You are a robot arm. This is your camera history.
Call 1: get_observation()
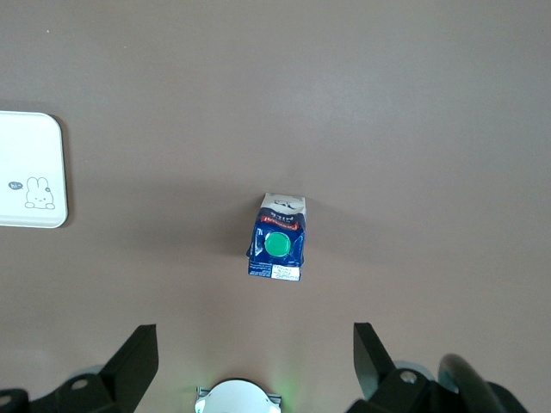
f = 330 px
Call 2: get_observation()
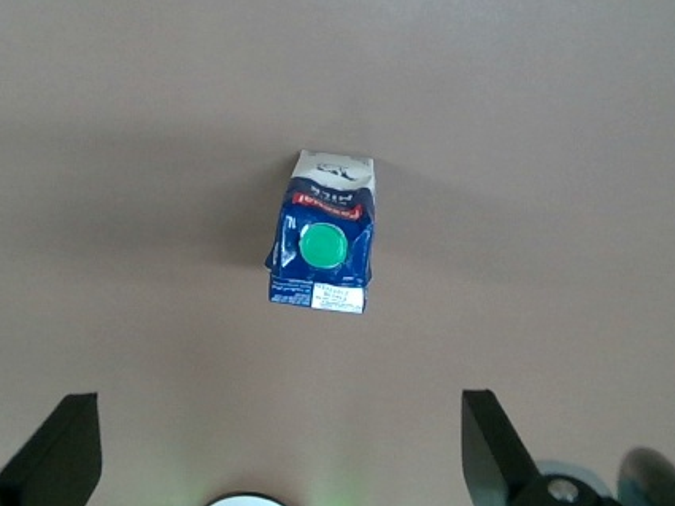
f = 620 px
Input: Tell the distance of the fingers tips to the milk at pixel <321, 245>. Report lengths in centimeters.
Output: Something like 28.2 centimetres.
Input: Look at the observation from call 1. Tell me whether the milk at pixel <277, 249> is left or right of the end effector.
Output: Going by the photo, right.
